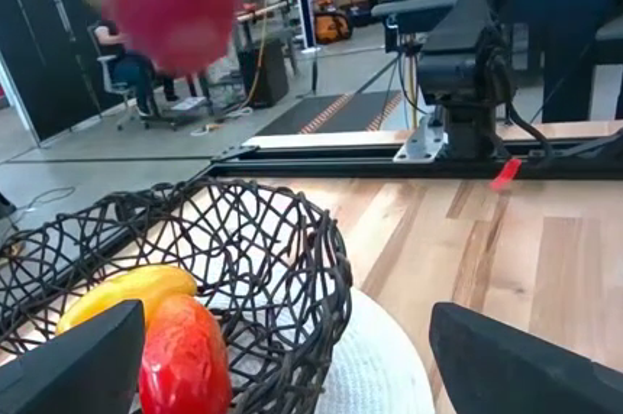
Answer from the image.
From the camera's view, to sweep the red pepper at (183, 364) away from the gripper, do you sweep to the left?
yes
For someone facing the lens head-on, which arm, left or right, could reach the red pepper at (183, 364) without crossing their body?
right
